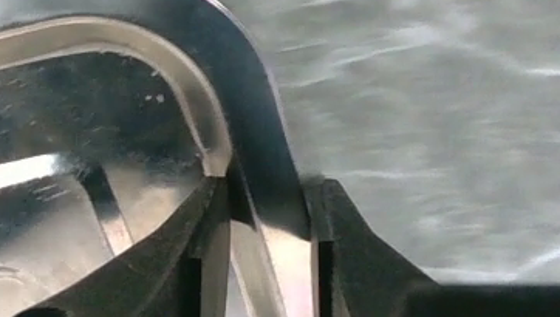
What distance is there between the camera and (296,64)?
14.1 centimetres

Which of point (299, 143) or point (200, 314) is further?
point (299, 143)

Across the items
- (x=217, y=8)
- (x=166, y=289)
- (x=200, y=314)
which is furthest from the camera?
(x=217, y=8)

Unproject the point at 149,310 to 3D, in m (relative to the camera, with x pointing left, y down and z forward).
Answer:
(0.015, 0.018, 0.080)

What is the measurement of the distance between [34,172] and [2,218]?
0.046 ft

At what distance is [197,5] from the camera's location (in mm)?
133

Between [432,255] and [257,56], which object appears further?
[432,255]

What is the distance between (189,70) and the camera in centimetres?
13.9

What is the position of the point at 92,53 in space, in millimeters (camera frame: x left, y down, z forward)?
(38, -22, 137)

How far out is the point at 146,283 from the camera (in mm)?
89

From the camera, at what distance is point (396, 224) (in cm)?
16.2

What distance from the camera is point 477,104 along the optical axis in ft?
0.479

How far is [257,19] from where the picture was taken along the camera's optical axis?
5.35 inches

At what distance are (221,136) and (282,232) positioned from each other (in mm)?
28

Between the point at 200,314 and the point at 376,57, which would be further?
the point at 376,57

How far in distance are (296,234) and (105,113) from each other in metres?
0.051

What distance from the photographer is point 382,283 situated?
8.6 cm

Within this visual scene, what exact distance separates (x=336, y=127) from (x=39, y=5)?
0.218ft

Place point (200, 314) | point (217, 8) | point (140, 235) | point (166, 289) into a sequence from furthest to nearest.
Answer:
point (140, 235) > point (217, 8) > point (200, 314) > point (166, 289)

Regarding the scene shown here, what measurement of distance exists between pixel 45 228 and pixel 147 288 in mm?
77

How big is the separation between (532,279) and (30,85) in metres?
0.128

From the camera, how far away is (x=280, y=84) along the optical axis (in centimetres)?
14.3

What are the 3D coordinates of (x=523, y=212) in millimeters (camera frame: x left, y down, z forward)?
(-58, 13, 160)
